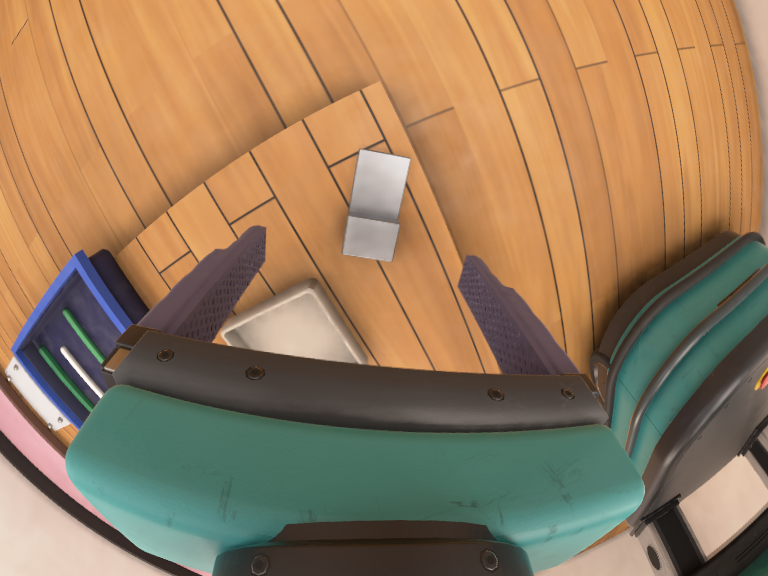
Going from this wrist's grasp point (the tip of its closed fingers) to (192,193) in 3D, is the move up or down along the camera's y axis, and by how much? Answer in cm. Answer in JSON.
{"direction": "up", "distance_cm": 7.9}

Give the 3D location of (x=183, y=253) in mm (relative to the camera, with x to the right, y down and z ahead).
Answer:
(-226, -39, 321)

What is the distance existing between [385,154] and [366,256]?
99mm

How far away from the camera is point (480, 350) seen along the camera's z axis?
1.327 feet

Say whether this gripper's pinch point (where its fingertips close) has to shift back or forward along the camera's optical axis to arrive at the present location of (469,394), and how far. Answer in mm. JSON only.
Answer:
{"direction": "back", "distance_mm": 132}

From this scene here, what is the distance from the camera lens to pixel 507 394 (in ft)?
0.25

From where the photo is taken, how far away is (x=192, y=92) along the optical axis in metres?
0.29

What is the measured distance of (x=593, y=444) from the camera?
0.06 metres

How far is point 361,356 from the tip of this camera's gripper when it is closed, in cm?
19.2

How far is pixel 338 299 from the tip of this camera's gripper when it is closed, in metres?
0.16

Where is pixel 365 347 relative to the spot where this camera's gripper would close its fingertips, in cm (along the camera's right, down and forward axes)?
(-1.1, 9.2, 18.4)

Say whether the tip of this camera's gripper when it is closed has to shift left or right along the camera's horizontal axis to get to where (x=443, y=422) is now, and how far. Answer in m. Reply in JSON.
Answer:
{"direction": "right", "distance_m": 0.025}

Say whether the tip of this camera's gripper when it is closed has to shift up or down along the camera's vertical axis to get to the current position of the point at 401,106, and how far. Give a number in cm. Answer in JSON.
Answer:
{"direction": "up", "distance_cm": 17.9}

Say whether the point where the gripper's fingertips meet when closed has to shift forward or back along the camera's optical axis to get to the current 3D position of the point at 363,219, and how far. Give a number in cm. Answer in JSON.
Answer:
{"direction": "forward", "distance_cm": 8.6}

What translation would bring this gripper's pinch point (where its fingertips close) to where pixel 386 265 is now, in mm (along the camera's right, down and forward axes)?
(14, -4, 136)

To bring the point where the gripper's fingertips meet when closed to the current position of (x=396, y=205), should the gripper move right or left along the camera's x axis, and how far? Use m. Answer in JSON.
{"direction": "right", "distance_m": 0.024}

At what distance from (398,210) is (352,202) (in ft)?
0.15

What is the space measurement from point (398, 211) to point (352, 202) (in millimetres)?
46

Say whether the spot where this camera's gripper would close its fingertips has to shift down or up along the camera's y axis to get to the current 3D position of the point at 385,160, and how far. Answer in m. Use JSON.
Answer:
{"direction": "up", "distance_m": 0.099}

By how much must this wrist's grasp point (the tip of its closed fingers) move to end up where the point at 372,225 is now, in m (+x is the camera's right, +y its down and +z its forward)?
(0.001, -0.037, 0.089)
